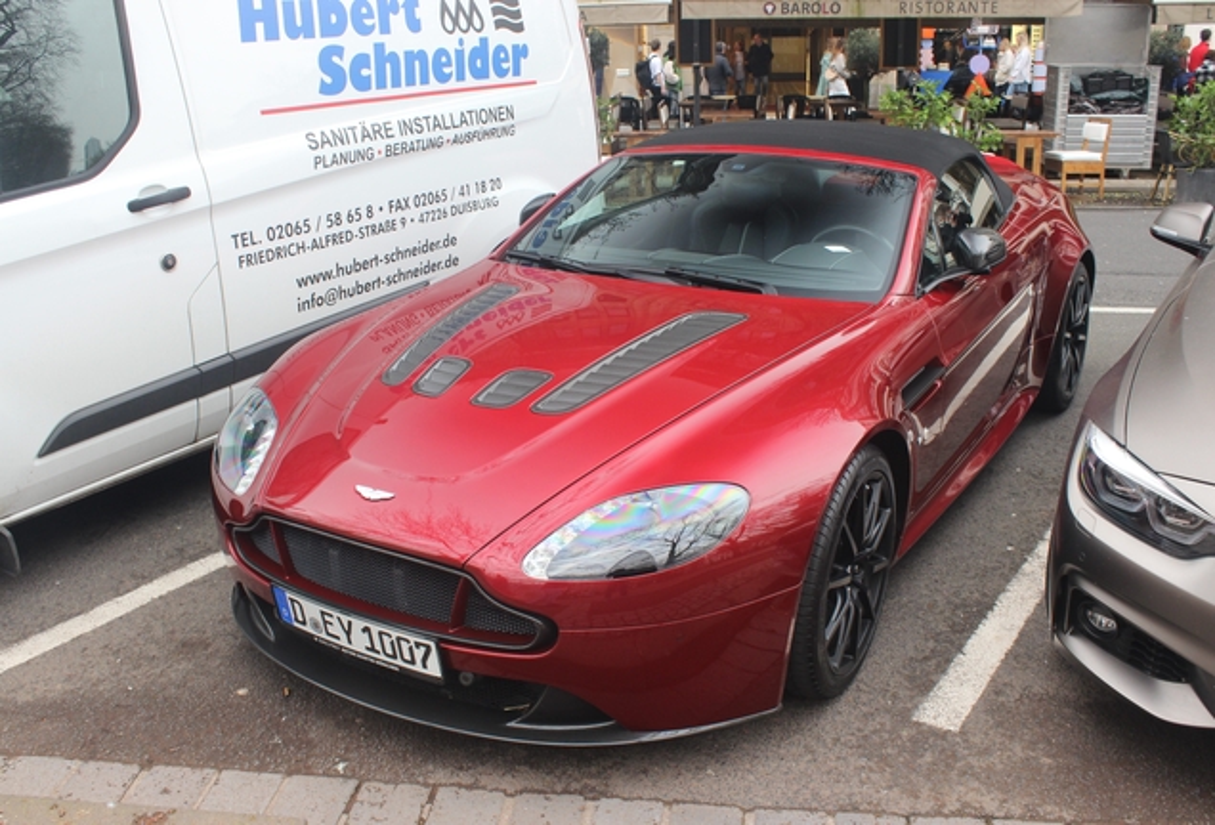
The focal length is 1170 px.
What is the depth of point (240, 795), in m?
2.818
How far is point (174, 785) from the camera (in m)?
2.848
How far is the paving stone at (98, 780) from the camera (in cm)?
287.3
